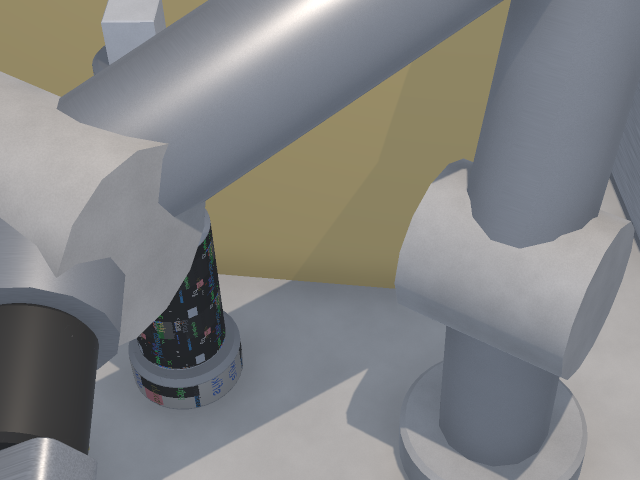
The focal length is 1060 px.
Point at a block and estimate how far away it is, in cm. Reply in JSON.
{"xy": [130, 25], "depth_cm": 60.2}
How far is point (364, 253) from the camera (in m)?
0.862
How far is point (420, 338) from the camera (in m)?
0.846
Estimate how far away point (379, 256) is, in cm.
86.2
